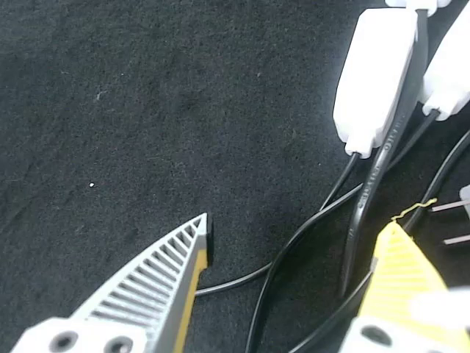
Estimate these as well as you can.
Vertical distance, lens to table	15.2 cm
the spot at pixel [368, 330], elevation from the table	6.4 cm
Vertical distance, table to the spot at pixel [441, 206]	0.0 cm
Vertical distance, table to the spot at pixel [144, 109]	0.0 cm
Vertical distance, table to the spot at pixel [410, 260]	3.2 cm
